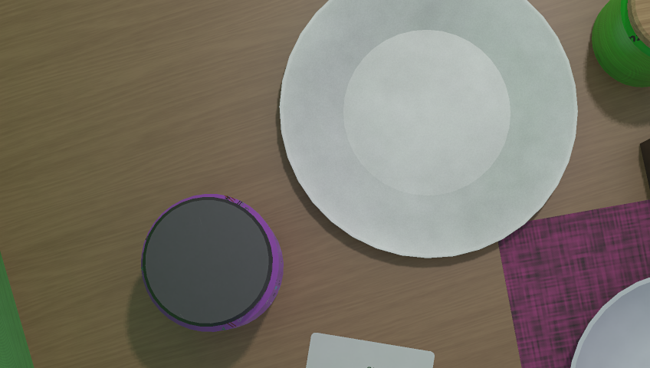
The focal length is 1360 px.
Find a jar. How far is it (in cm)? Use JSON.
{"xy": [211, 263], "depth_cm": 82.1}
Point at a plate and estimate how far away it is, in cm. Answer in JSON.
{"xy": [428, 119], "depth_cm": 94.4}
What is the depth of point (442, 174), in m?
0.94
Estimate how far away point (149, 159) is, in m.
0.95
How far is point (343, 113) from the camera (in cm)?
94.4
